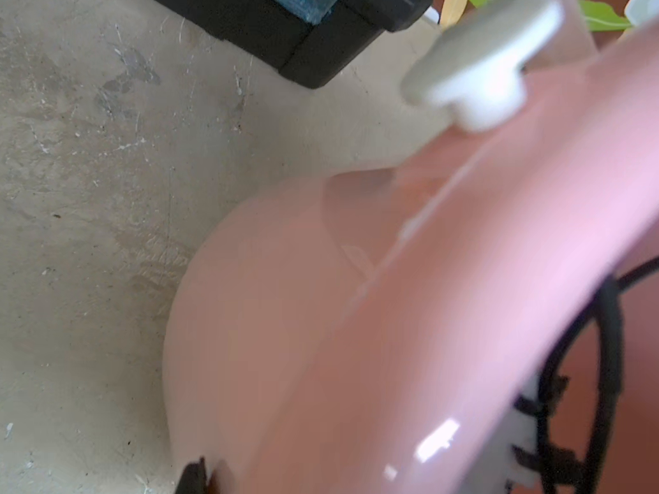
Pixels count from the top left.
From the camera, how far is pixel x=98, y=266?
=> The distance from the camera to pixel x=98, y=266 is 9.2 in.
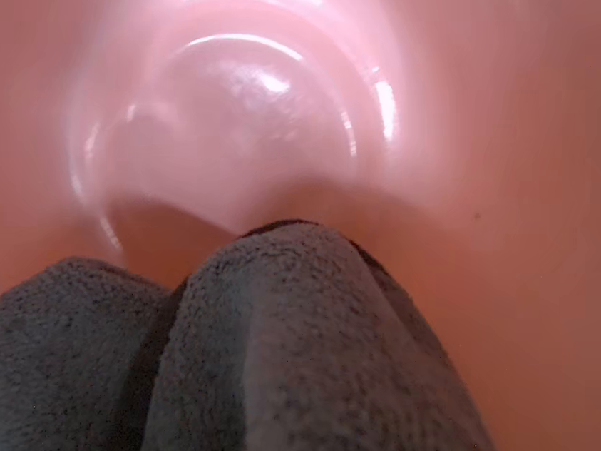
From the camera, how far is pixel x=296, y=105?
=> The distance from the camera to pixel x=296, y=105 is 5.0 in.
